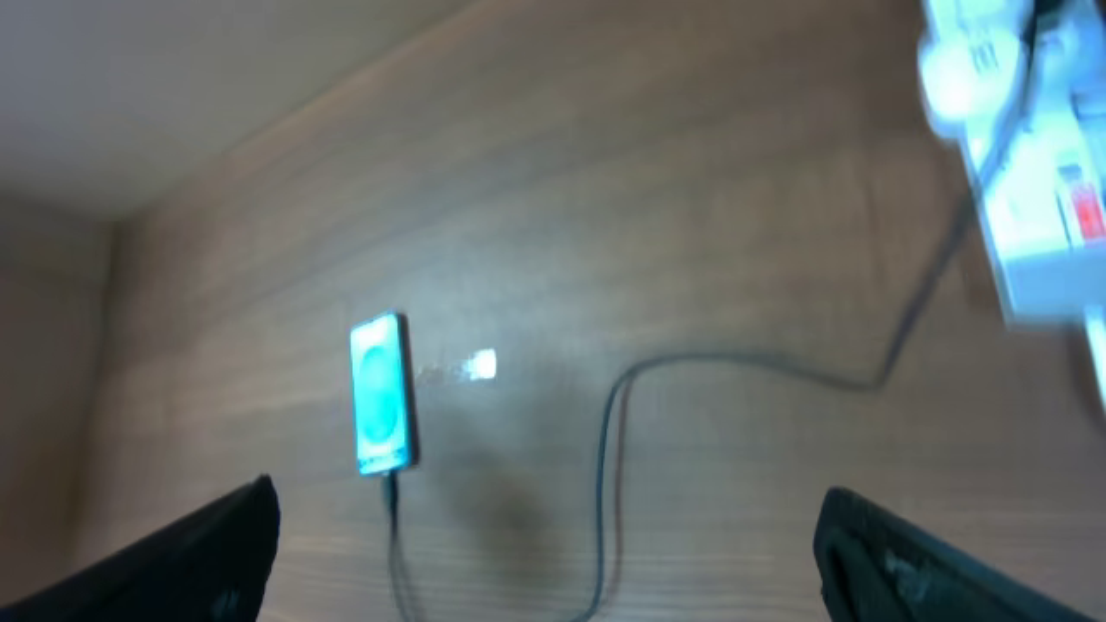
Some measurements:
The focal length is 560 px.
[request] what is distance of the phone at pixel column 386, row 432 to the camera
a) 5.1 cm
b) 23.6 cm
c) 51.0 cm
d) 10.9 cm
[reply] c
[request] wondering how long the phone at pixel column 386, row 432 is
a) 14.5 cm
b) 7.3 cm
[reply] a
